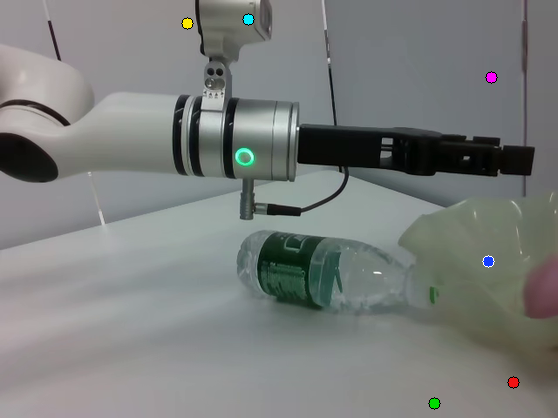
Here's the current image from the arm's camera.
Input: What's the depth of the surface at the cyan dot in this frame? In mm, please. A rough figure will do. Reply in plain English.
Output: The distance between the camera and the surface at the cyan dot comes out to 339 mm.
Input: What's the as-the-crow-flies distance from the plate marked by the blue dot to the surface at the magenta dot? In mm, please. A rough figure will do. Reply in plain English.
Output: The surface at the magenta dot lies at a distance from the plate marked by the blue dot of about 206 mm.
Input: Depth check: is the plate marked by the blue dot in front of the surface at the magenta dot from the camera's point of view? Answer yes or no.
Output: Yes.
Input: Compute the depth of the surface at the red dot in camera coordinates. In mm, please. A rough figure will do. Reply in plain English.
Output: The surface at the red dot has a depth from the camera of 345 mm.
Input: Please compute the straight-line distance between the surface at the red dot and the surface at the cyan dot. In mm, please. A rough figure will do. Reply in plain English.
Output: As the crow flies, the surface at the red dot to the surface at the cyan dot is 289 mm.
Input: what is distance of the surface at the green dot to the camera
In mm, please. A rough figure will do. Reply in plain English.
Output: The camera sees the surface at the green dot at a depth of 336 mm.
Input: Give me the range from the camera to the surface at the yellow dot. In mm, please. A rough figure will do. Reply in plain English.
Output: Along the camera's viewing axis, the surface at the yellow dot is 772 mm out.
